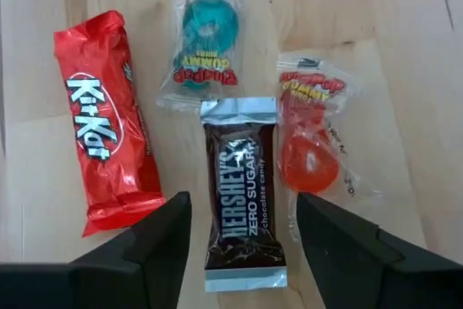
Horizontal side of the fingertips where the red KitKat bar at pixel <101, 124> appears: left
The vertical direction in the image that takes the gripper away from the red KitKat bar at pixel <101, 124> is down.
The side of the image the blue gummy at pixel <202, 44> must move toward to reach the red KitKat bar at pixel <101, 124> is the left.
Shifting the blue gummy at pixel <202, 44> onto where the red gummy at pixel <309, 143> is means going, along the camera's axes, 45 millimetres to the right, 43 millimetres down and 6 millimetres back.
